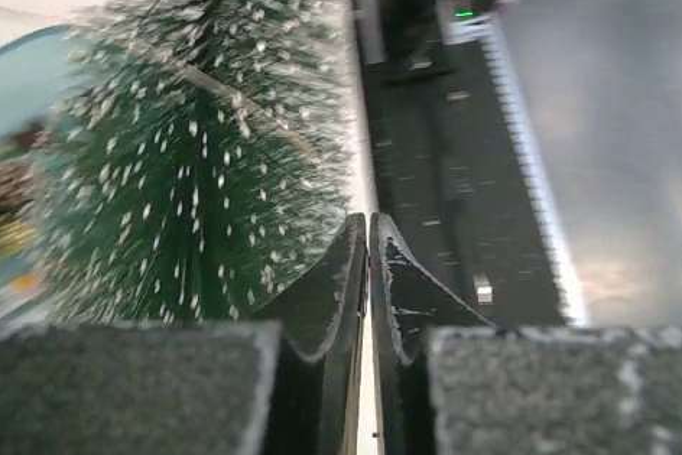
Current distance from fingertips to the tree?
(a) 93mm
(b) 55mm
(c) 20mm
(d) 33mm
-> b
